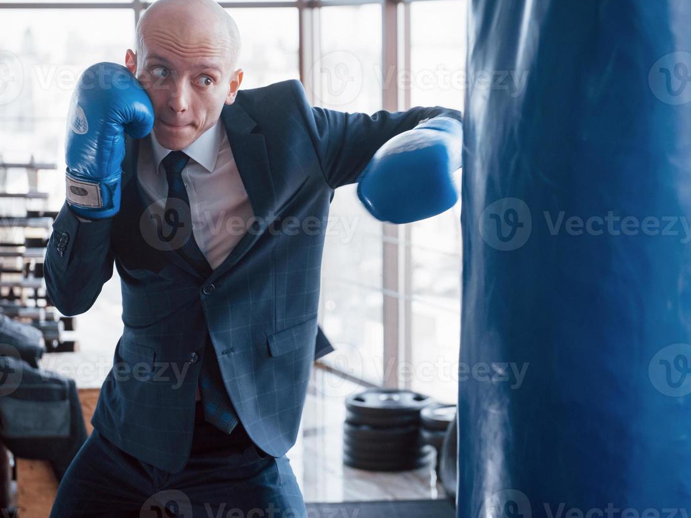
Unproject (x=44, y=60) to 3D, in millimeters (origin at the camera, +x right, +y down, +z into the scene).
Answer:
(-2174, -1432, 6823)

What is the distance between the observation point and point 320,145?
78.2 inches

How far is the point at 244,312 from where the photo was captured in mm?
1906

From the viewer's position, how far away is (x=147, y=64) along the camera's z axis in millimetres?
1714

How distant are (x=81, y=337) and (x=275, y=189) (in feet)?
17.4

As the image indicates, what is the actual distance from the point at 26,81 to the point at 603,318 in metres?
6.41

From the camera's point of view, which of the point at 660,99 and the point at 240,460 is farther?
the point at 240,460

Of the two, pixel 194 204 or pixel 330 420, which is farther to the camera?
pixel 330 420

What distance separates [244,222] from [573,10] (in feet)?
3.10

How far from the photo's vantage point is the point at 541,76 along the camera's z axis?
117 centimetres

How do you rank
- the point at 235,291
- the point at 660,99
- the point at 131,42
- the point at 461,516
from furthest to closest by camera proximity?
the point at 131,42
the point at 235,291
the point at 461,516
the point at 660,99

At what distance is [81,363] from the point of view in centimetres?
450

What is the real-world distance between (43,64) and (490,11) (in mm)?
6136

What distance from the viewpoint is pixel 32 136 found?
272 inches

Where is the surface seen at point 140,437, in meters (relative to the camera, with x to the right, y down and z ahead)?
(-0.41, 0.35, 1.88)

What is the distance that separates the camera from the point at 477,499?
51.7 inches

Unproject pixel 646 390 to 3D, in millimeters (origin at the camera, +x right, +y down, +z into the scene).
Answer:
(375, 163, 1156)

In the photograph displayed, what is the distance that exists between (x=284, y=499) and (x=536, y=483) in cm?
76

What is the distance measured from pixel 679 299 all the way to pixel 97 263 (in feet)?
3.53

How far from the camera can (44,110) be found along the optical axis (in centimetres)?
688

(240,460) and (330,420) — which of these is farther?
(330,420)

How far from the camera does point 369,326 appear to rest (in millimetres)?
6393

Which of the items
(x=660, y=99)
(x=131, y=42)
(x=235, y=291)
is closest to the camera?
(x=660, y=99)
